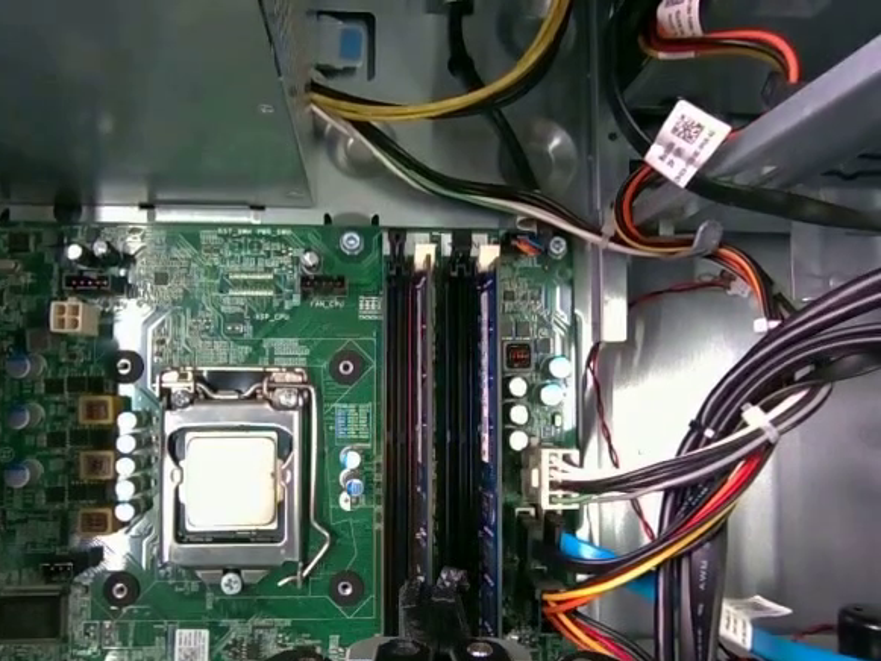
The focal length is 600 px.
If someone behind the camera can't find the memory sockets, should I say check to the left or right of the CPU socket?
Right
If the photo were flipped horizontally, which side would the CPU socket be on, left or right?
Right
